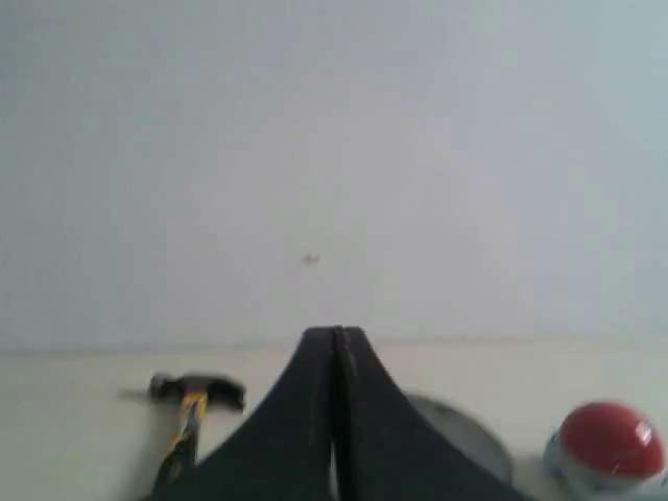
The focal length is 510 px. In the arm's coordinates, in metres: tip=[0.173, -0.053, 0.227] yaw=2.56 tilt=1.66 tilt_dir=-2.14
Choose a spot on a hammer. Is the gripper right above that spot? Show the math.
Hammer: at (191, 409)
Spot straight below the gripper: below the picture
Error right in the picture ≈ -0.120 m
Error up in the picture ≈ 0.335 m
Picture right, in the arm's axes = (cos(yaw), sin(yaw)) = (cos(2.56), sin(2.56)) = (-0.836, 0.549)
Picture up, in the arm's axes = (-sin(yaw), cos(yaw)) = (-0.549, -0.836)
Move = error right × picture right + error up × picture up = -0.120 × (-0.836, 0.549) + 0.335 × (-0.549, -0.836) = (-0.084, -0.346) m
Target = tip + move = (0.173, -0.053) + (-0.084, -0.346) = (0.089, -0.399) m
Length of the move = √((-0.084)² + (-0.346)²) = 0.356 m
Lined up (within 0.02 m)? 0.356 ≥ 0.02, so no
